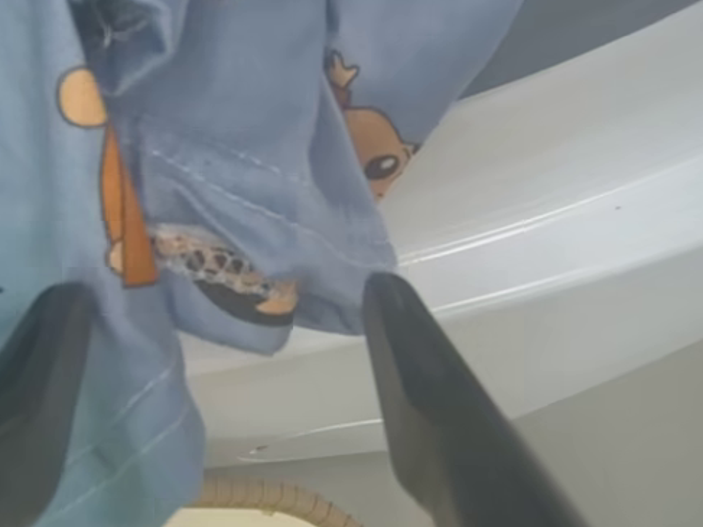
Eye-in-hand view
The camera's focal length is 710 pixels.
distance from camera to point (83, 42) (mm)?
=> Around 94 millimeters
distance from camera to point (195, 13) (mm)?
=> Around 110 millimeters
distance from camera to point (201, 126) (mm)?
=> Around 109 millimeters
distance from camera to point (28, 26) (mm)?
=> Around 90 millimeters
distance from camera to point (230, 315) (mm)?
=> Around 115 millimeters
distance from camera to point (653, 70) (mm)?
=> Around 171 millimeters
